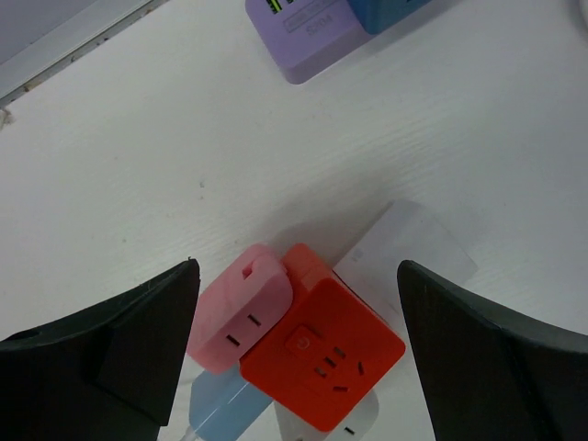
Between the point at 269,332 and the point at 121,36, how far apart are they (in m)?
0.218

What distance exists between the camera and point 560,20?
0.198m

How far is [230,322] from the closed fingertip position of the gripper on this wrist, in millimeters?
36

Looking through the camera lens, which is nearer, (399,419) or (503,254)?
(503,254)

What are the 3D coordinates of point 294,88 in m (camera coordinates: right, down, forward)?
(-0.004, -0.086, 0.224)

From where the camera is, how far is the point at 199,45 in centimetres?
23.0

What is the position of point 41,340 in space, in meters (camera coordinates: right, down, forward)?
(-0.051, 0.022, 0.070)

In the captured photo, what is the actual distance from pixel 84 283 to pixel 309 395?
19.3 centimetres

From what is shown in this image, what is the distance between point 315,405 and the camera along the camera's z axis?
0.535 feet

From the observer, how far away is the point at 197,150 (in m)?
0.238

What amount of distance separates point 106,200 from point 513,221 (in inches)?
10.48

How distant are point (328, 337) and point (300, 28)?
16.1 cm

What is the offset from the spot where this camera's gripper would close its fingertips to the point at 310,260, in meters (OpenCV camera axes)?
(0.006, -0.001, 0.032)

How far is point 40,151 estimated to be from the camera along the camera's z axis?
256mm

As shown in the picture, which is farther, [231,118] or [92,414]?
[231,118]

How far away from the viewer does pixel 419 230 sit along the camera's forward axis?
8.72 inches

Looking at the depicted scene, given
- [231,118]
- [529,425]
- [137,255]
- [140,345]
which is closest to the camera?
[529,425]

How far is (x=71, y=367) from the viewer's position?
0.068 m

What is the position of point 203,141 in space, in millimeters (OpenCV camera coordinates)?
(-64, -56, 237)

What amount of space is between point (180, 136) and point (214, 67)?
0.162ft

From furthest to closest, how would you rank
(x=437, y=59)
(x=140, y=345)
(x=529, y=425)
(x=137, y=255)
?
(x=137, y=255) → (x=437, y=59) → (x=140, y=345) → (x=529, y=425)

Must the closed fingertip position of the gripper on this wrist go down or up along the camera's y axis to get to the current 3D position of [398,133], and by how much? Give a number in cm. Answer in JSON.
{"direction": "up", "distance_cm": 7.4}

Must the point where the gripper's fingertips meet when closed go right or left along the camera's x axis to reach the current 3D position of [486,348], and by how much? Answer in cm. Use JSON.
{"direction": "right", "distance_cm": 4.2}

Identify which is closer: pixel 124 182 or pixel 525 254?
pixel 525 254

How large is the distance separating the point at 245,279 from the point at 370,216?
3.75 inches

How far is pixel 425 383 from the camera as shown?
4.59 inches

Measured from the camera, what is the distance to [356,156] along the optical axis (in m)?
0.223
